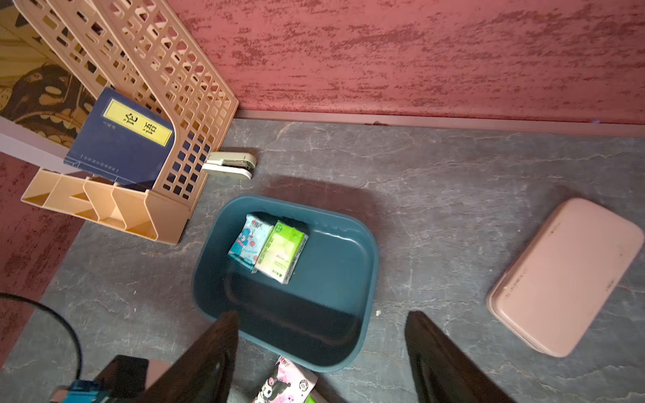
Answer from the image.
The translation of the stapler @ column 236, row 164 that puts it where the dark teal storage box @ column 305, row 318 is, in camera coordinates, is 13.8 centimeters to the right, 21.6 centimeters down and 11.1 centimeters back.
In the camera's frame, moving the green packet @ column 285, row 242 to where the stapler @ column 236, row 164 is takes 10.7 centimeters to the left, 12.0 centimeters up and 9.4 centimeters forward.
